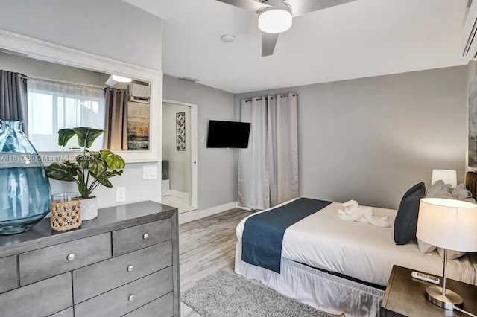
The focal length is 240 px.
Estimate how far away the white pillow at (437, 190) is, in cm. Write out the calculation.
Opposite edges: (425, 197), (453, 198)
Real size: about 26.0 cm
Size in pixels = sqrt((453 - 425)^2 + (198 - 197)^2) = 28 px
Depth = focal length * real size / size in pixels = 240 * 26.0 / 28 = 222.9 cm
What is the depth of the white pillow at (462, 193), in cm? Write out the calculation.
Opposite edges: (451, 193), (471, 193)
Real size: about 16.6 cm
Size in pixels = 471 - 451 = 20 px
Depth = focal length * real size / size in pixels = 240 * 16.6 / 20 = 199.2 cm
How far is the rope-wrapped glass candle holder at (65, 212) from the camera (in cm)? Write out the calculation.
Opposite edges: (66, 192), (65, 230)
Real size: about 20.8 cm
Size in pixels = sqrt((66 - 65)^2 + (230 - 192)^2) = 38 px
Depth = focal length * real size / size in pixels = 240 * 20.8 / 38 = 131.4 cm
